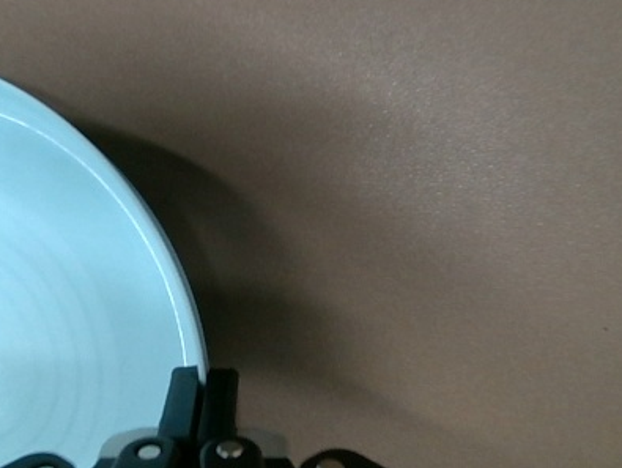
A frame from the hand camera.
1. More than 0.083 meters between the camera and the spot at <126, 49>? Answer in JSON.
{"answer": true}
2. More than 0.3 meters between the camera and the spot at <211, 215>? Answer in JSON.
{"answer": false}
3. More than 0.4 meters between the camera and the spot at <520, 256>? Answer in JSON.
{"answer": false}
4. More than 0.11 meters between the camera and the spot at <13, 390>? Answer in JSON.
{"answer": true}
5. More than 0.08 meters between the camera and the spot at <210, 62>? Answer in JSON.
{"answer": true}
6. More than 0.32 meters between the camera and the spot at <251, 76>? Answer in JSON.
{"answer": false}
